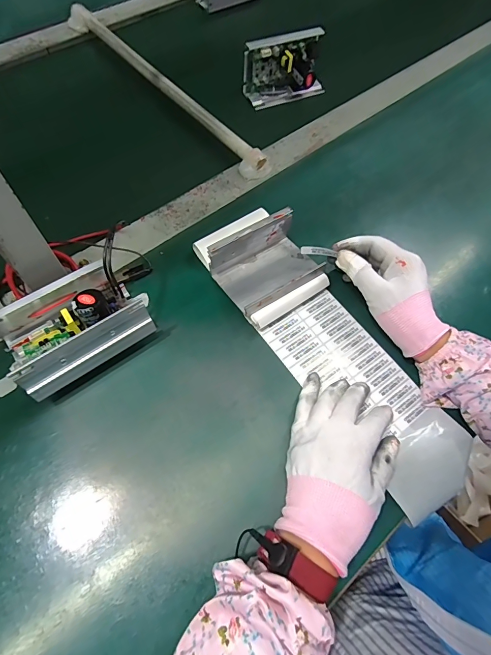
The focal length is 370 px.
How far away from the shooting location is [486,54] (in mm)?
669

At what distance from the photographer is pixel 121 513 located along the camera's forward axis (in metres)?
0.337

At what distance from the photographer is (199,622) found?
0.900ft

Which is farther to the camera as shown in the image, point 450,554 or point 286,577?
point 450,554

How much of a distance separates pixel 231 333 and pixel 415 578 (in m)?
0.292

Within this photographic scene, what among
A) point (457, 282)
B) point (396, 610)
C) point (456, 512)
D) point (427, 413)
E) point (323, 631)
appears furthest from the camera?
point (456, 512)

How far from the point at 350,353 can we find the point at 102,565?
0.312 meters

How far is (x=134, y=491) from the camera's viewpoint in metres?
0.345

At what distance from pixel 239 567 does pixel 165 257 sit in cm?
33.5

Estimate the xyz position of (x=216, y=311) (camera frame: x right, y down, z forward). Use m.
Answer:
(-0.033, -0.019, 0.425)

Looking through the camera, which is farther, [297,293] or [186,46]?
[186,46]

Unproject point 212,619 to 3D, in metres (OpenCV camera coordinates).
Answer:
(-0.024, 0.213, 0.270)

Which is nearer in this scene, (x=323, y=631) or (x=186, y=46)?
(x=323, y=631)

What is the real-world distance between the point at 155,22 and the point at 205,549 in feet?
2.907

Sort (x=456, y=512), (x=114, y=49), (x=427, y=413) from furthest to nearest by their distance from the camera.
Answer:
(x=456, y=512)
(x=114, y=49)
(x=427, y=413)

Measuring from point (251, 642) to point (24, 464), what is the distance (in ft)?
0.819

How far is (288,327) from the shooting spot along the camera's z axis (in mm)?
424

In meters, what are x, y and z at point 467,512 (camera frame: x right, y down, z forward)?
(0.542, 0.450, 0.900)

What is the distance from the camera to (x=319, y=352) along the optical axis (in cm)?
41.3

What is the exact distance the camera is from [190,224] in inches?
19.06

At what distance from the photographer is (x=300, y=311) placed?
1.423 feet

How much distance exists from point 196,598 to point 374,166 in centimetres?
57.2

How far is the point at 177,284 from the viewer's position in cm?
44.0
